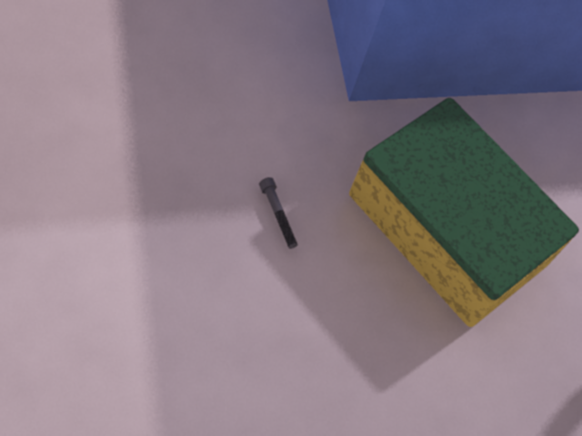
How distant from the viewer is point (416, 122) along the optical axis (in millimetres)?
465

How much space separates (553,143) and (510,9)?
8.9 cm

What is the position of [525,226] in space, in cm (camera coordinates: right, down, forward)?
(10.5, 0.4, 44.8)

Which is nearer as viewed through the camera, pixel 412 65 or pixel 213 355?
pixel 213 355

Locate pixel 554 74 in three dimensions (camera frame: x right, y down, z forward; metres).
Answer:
(0.138, -0.075, 0.520)

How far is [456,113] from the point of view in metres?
0.471

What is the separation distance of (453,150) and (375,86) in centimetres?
6.5

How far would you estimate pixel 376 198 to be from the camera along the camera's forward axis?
46.5cm

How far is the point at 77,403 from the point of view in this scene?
1.379ft

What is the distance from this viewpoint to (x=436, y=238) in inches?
17.41

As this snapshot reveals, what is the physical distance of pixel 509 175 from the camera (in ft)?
1.507

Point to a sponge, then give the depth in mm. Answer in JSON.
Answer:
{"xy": [460, 210], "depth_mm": 447}

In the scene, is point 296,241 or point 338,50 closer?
point 296,241

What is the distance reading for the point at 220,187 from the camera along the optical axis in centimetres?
47.8

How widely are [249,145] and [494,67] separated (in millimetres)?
131

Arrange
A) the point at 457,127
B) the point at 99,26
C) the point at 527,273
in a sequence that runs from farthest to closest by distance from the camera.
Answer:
the point at 99,26
the point at 457,127
the point at 527,273

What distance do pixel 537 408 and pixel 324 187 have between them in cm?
14.4

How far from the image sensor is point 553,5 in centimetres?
46.5
